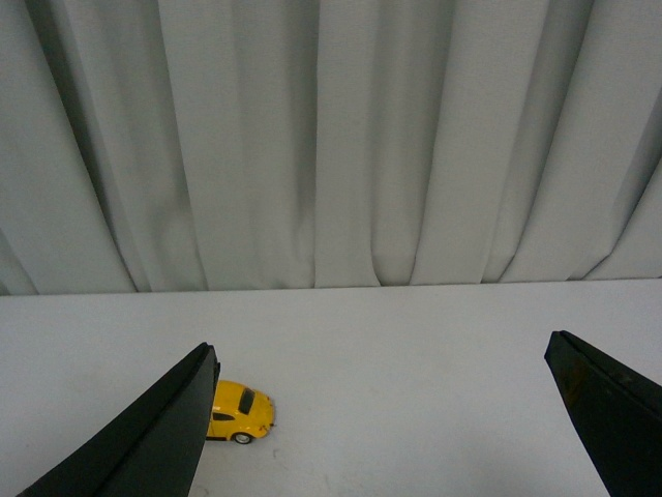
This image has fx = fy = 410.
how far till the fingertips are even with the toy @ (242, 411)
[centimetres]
about 15.1 cm
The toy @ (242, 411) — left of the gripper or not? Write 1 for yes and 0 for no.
1
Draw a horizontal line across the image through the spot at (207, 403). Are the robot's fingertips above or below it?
above
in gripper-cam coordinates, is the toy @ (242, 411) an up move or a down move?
down
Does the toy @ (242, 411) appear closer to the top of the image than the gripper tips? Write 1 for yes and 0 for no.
0
